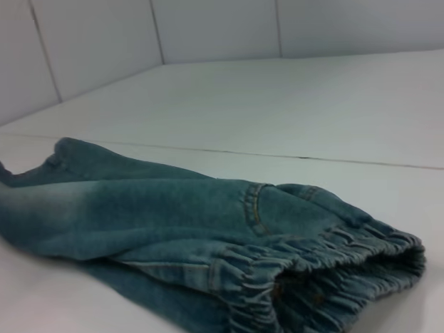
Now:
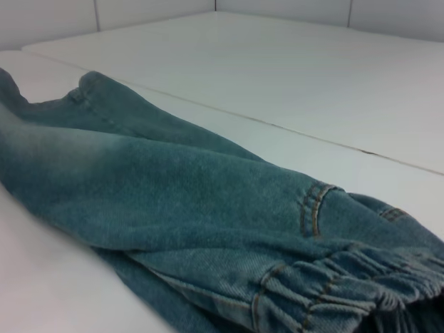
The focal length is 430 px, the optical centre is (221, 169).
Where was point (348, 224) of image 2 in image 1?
[279, 209]
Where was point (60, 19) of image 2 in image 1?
[25, 98]
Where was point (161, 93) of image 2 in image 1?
[126, 144]
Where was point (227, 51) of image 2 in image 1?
[179, 98]
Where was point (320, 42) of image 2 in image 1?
[259, 74]
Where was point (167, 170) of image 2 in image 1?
[137, 199]
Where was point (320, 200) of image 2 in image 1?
[256, 195]
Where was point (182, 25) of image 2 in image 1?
[136, 82]
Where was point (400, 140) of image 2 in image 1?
[328, 143]
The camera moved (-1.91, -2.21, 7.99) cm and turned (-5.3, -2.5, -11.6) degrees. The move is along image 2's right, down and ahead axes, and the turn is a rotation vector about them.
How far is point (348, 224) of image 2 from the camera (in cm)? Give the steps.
Same point in image 1: (279, 209)
Lens distortion: small
With the camera's turn undone = (279, 209) rotated by (5.3, 2.5, 11.6) degrees = (292, 182)
Disparity in x = 292 - 348 = -56 px
Pixels from centre = 292 - 221 = 71 px
Depth = (focal length · move right - pixels from centre · move ahead) / disparity = (430 · (-1.91) - 71 · 7.99) / (-56) = (-821.3 - 567.29) / (-56) = -1388.59 / (-56) = 24.8 cm
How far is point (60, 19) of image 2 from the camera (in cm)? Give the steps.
Same point in image 1: (25, 98)
Lens distortion: small
With the camera's turn undone = (25, 98) rotated by (5.3, 2.5, 11.6) degrees = (65, 22)
Disparity in x = 65 - 60 = 5 px, too small to triangulate
Estimated depth ≈ 85.8 cm
